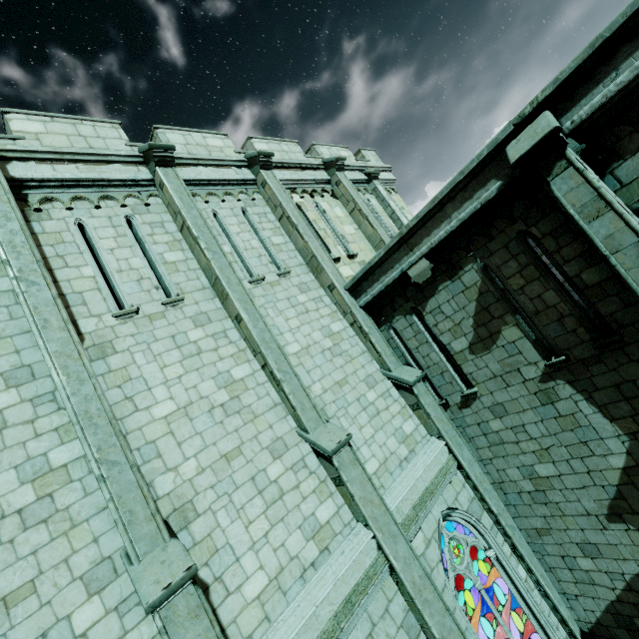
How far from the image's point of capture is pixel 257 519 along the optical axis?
5.61 m

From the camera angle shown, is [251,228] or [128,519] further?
[251,228]

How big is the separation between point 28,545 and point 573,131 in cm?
1006

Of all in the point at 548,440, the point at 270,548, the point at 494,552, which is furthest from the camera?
the point at 494,552

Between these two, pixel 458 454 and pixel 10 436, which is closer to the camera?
pixel 10 436

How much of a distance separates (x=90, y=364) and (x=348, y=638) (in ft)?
20.4

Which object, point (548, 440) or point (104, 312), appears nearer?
point (104, 312)

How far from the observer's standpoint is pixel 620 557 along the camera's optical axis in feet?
21.3

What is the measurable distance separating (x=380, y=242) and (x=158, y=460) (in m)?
9.87

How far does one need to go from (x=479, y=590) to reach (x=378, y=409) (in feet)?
14.3

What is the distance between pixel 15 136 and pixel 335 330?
8.44 m

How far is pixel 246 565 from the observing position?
17.0ft

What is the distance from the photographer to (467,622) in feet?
21.2

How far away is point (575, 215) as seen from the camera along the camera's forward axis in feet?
17.3

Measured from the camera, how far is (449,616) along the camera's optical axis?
5.98 m

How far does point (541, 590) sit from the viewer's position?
298 inches

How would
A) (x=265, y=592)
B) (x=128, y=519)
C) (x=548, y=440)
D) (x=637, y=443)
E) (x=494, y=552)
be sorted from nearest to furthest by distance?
1. (x=128, y=519)
2. (x=265, y=592)
3. (x=637, y=443)
4. (x=548, y=440)
5. (x=494, y=552)

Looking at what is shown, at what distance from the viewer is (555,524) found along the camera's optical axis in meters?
7.25

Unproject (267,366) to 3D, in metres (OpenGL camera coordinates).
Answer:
(-1.16, -1.05, -7.06)

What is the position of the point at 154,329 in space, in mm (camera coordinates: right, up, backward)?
(-3406, -216, -6586)

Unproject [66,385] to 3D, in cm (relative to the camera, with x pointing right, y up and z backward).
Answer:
(-393, -103, -496)

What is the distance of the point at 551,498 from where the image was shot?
7191 mm

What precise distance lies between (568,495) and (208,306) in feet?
29.6
